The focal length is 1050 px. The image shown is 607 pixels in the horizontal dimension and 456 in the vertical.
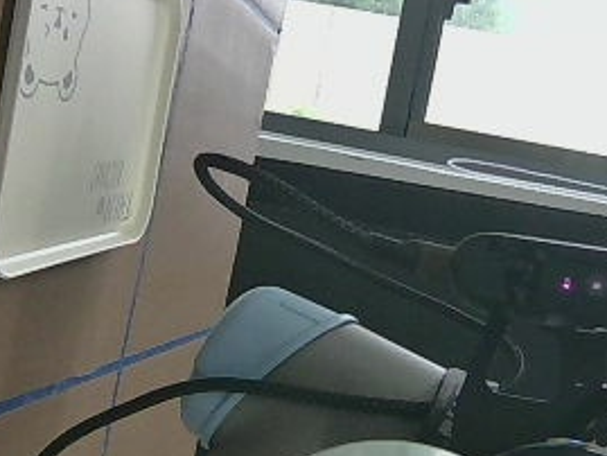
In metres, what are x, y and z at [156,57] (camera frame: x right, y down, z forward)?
(-0.129, -0.150, 0.922)

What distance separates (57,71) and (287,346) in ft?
1.196

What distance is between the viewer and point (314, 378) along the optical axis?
425 millimetres

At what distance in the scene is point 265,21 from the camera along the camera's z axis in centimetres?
128.7

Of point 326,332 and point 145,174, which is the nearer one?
point 326,332

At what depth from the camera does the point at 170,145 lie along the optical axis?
1.014 meters

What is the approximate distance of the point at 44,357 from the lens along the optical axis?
0.807m

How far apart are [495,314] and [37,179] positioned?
1.503 ft

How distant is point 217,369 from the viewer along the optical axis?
444 mm

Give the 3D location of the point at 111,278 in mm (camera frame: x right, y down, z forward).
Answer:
(-169, 45, 924)

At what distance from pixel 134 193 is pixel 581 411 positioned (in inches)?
25.48

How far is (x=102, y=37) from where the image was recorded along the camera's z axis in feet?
2.598

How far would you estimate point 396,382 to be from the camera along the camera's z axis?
1.377 feet

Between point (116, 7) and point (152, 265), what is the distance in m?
0.311

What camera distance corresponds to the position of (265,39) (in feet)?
4.287

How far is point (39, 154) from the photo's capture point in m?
0.720

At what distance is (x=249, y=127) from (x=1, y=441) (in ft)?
2.107

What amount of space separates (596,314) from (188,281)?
0.885 metres

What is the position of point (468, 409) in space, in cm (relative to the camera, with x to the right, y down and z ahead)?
(5.8, 6.4, 37.3)
